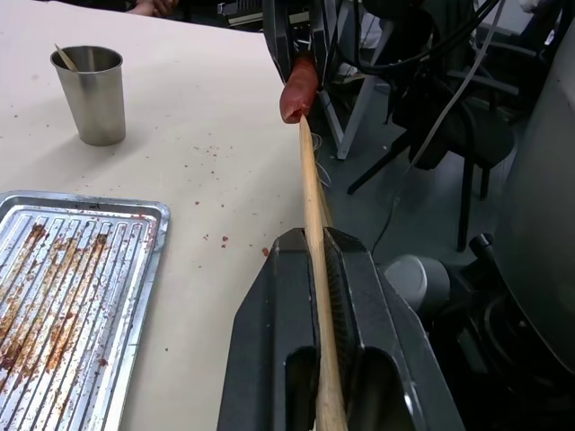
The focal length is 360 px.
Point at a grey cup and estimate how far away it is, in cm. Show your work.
Pixel: (92, 89)
Edge pixels: (68, 103), (122, 83)
Size in pixels = √((122 - 68)² + (103 - 83)²) = 58 px
True size ≈ 5.5 cm
Distance = focal length · true size / size in pixels = 360 · 5.5 / 58 = 34.1 cm
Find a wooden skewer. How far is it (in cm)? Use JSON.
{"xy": [330, 413], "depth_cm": 6.3}
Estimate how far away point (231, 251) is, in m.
0.306
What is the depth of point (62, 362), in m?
0.221
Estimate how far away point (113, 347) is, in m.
0.231
